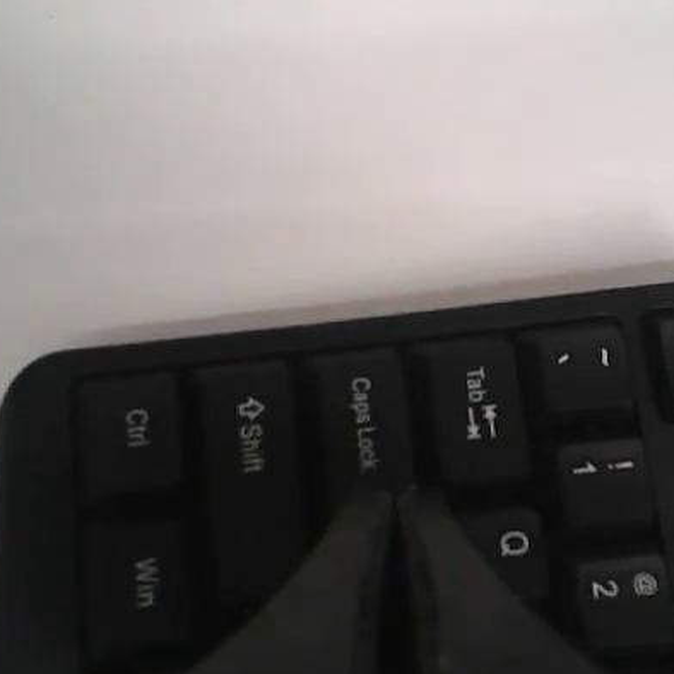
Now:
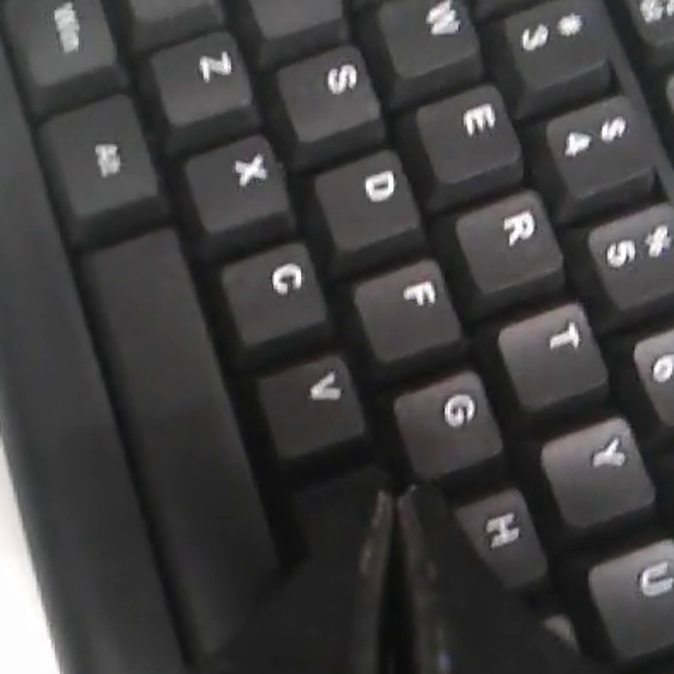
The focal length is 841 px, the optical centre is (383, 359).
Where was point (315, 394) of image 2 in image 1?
out of view
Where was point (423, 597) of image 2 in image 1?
on the gripper
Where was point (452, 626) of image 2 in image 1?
on the gripper
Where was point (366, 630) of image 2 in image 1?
on the gripper
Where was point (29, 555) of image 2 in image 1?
out of view
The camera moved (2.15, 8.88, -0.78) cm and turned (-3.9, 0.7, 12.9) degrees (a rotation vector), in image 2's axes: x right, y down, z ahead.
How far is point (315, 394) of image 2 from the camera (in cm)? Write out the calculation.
Match in image 1: out of view, so can't triangulate
Depth by eye ≈ 13.2 cm
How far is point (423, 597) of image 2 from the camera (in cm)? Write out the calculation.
Match in image 1: it moves with the camera, so can't triangulate
Depth by eye ≈ 8.5 cm
